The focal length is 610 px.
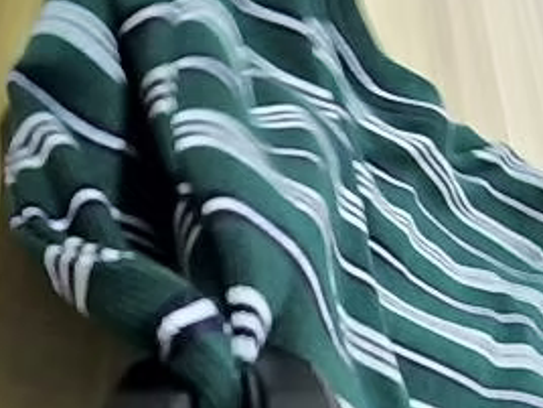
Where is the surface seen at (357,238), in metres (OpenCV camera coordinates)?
(0.028, 0.012, 0.216)

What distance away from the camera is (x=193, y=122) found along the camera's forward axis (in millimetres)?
122

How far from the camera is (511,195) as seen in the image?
0.345 m

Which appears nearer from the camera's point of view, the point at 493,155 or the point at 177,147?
the point at 177,147

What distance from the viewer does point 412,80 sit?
299 mm

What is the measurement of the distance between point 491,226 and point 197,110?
234mm

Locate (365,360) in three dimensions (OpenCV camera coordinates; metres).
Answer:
(0.029, 0.048, 0.194)

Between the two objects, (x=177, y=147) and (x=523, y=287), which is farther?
(x=523, y=287)

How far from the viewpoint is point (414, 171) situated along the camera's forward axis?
28.9 centimetres

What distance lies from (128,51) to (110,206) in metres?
0.041

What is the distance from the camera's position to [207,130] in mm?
121

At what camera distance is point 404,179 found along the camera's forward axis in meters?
0.282

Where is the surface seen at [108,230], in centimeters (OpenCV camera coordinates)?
(-2.9, 0.4, 10.7)

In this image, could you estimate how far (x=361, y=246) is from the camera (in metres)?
0.219

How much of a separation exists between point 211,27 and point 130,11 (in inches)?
0.76

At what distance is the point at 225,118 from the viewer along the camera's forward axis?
0.127m

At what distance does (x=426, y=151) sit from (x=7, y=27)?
0.641 feet

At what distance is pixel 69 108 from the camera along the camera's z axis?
0.129m

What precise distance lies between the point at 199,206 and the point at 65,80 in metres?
0.048

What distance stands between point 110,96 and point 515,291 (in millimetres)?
242
